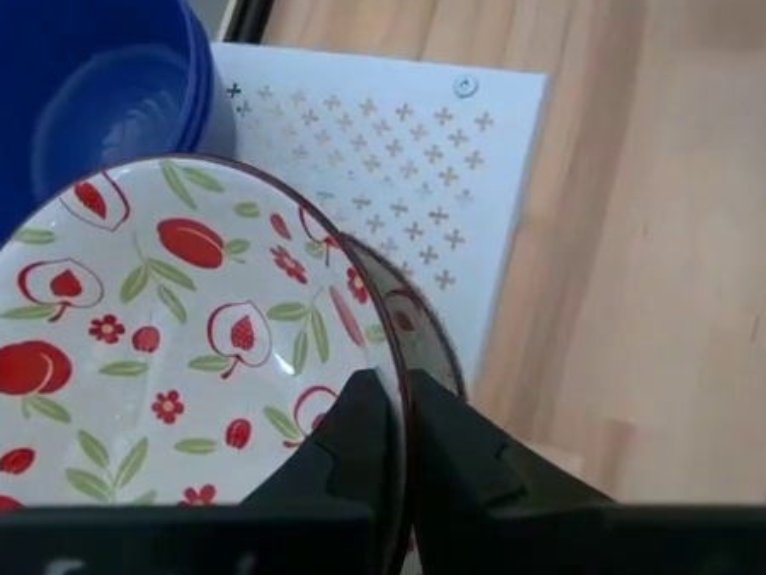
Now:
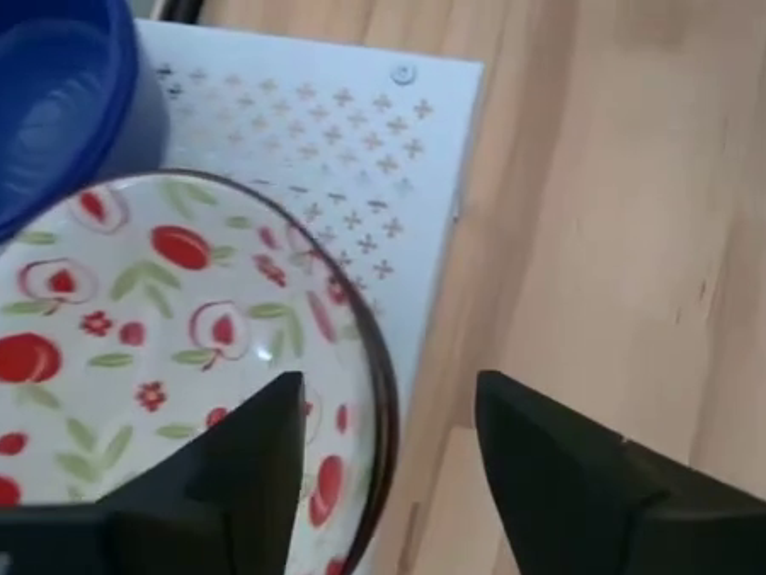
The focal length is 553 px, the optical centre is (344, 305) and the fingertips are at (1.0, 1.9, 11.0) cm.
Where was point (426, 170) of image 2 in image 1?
[487, 182]
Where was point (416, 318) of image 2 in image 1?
[476, 331]
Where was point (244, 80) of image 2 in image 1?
[308, 97]
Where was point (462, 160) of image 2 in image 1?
[524, 171]
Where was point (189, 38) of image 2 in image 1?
[256, 57]
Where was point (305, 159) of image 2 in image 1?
[368, 171]
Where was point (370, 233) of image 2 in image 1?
[431, 244]
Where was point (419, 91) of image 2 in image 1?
[481, 103]
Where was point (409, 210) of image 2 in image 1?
[470, 221]
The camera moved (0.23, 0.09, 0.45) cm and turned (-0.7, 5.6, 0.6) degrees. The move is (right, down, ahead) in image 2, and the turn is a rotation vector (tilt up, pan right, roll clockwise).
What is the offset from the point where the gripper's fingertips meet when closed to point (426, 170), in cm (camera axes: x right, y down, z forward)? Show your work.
Same point in image 1: (487, 182)
Lens distortion: small
With the camera's turn undone = (487, 182) rotated by (0.7, -5.6, -0.6) degrees = (430, 176)
Parallax in y = 176 - 170 = 6 px, too small to triangulate
Estimated depth ≈ 20.5 cm
Right of the camera = (x - centre x) * depth / focal length = (426 - 344) * 20.5 / 553 = 3.0 cm
Down from the camera = (y - centre y) * depth / focal length = (170 - 305) * 20.5 / 553 = -5.0 cm
Offset = (right, down, depth) - fingertips = (3.0, -5.0, 20.5) - (1.0, 1.9, 11.0) = (2.0, -6.9, 9.5) cm
Would closing now pinch that exact spot? no
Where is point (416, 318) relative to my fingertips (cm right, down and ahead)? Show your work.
Same point in image 1: (476, 331)
Lens distortion: small
With the camera's turn undone = (476, 331) rotated by (0.7, -5.6, -0.6) degrees = (420, 323)
Parallax in y = 323 - 318 = 5 px, too small to triangulate
Estimated depth ≈ 19.7 cm
Right of the camera = (x - centre x) * depth / focal length = (416 - 344) * 19.7 / 553 = 2.6 cm
Down from the camera = (y - centre y) * depth / focal length = (318 - 305) * 19.7 / 553 = 0.5 cm
Offset = (right, down, depth) - fingertips = (2.6, 0.5, 19.7) - (1.0, 1.9, 11.0) = (1.6, -1.4, 8.7) cm
Would closing now pinch that exact spot? no
